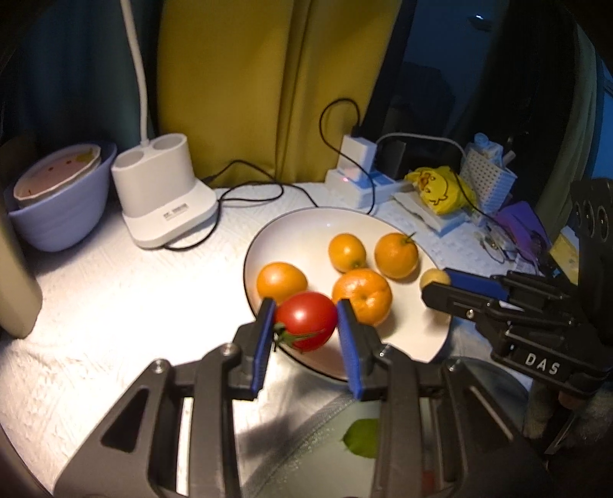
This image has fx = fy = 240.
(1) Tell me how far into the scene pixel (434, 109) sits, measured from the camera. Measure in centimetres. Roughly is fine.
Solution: approx. 40 cm
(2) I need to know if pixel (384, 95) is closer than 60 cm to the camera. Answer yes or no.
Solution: yes
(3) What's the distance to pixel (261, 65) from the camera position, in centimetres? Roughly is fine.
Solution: approx. 19 cm
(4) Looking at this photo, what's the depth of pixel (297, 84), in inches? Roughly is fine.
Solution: approx. 9 in
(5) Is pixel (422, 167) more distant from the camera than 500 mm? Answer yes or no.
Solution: no
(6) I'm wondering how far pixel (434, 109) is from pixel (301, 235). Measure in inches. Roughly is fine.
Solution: approx. 18 in
